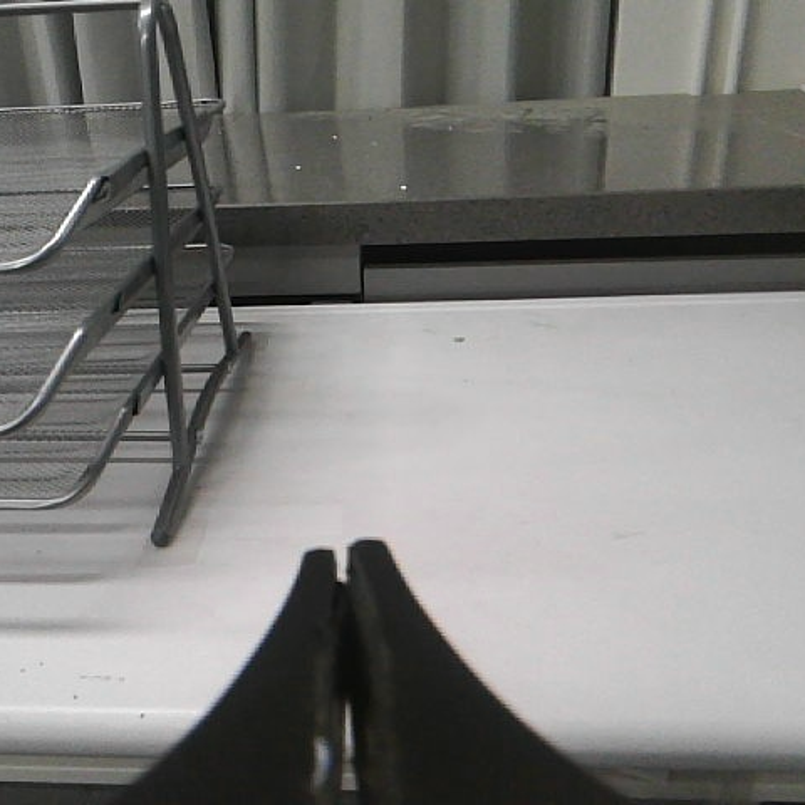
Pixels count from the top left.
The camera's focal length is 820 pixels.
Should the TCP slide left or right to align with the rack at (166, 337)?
left

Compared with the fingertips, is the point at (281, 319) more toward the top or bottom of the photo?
top

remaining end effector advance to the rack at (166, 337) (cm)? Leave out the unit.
35

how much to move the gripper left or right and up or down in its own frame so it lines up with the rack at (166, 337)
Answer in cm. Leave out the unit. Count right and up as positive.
-10, -7

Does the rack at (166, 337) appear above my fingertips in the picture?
yes

